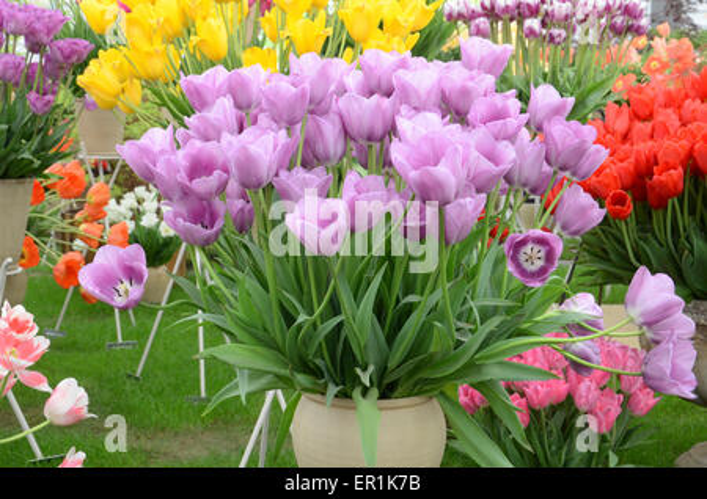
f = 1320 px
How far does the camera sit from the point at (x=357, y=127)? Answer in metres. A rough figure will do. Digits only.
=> 2.1
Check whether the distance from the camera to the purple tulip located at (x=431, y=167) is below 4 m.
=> yep
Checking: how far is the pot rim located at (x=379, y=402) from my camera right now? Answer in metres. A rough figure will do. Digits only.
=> 2.2
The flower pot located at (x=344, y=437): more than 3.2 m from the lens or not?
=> nope
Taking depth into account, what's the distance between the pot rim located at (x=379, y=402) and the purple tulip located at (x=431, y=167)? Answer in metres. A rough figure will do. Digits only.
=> 0.5
